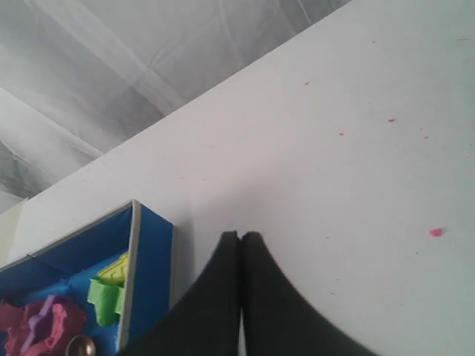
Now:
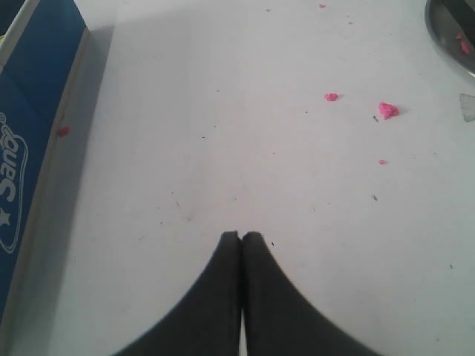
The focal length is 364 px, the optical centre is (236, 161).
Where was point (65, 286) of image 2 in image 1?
out of view
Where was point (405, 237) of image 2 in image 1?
out of view
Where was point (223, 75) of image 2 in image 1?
[328, 220]
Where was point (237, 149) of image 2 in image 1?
[372, 307]
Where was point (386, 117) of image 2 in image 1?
out of view
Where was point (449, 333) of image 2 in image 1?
out of view
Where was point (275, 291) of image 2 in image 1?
on the gripper
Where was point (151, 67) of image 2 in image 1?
[262, 220]
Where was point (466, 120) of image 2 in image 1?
out of view
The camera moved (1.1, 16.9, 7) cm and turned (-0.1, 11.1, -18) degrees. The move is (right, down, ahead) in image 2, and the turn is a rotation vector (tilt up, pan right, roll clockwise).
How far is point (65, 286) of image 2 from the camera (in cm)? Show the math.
Match in image 1: out of view, so can't triangulate
Depth ≈ 23.6 cm
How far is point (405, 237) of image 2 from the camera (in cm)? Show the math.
Match in image 1: out of view, so can't triangulate
Depth ≈ 22.2 cm
